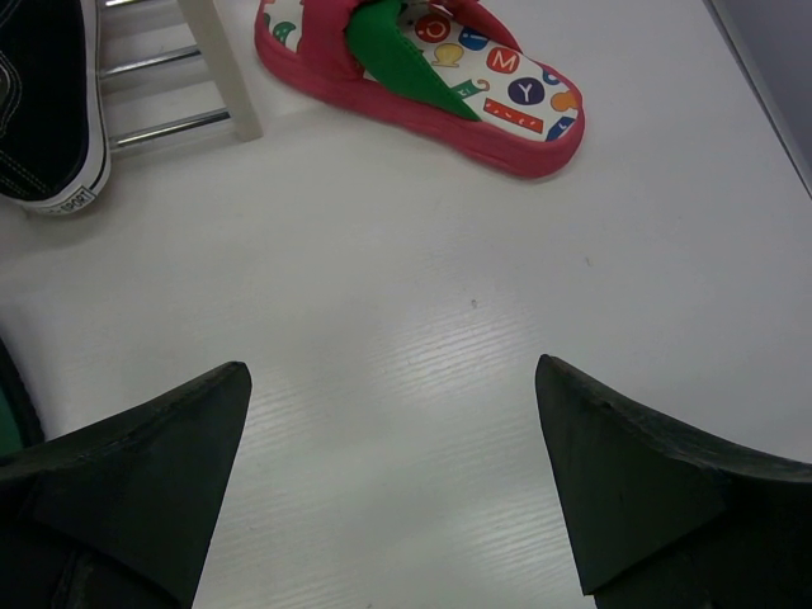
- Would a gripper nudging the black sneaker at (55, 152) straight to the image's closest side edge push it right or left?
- left
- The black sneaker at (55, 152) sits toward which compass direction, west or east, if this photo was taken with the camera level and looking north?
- west
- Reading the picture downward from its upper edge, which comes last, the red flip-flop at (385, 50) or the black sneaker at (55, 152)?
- the black sneaker
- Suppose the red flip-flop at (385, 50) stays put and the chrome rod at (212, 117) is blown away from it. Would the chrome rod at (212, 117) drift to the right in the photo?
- no
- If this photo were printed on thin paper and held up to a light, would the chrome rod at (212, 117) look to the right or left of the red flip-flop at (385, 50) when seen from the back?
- right
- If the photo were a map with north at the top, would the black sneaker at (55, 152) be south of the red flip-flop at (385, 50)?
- yes
